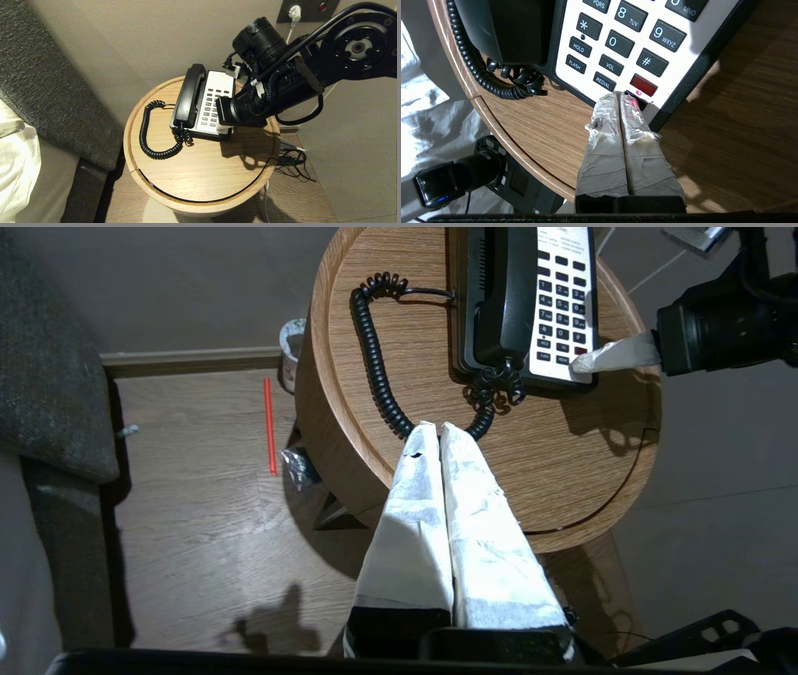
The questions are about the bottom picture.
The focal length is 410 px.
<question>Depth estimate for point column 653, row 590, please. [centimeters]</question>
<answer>Maybe 102 centimeters.</answer>
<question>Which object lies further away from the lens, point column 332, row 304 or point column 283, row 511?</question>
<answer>It's point column 283, row 511.</answer>
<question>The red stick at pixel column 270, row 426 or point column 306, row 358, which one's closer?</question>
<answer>Point column 306, row 358, I think.</answer>
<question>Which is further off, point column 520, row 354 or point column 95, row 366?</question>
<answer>Point column 95, row 366 is deeper.</answer>
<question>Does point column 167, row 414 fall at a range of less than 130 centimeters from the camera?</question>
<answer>Yep.</answer>
